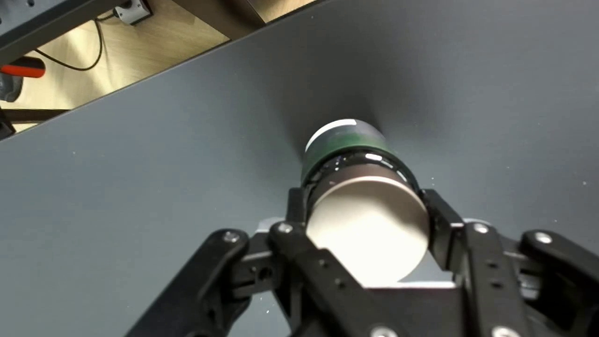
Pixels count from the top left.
From where the camera sits, does point [138, 246] lie nearer than point [344, 162]? True or false? Answer: false
Depth estimate for point [185, 172], please. (Unit: cm) Leave out the unit. Answer: 28.2
Ranking point [227, 80] and point [113, 310] by distance from the camera, which comes out farther? Answer: point [113, 310]
How far does point [2, 255] lie from the point of view of this shot in cm? Leave out the unit. Answer: 30.8
40 cm: is point [114, 157] farther than that from the camera? True or false? Answer: false
dist point [185, 172] to point [227, 80] in cm? Leave out the unit. Answer: 8.2
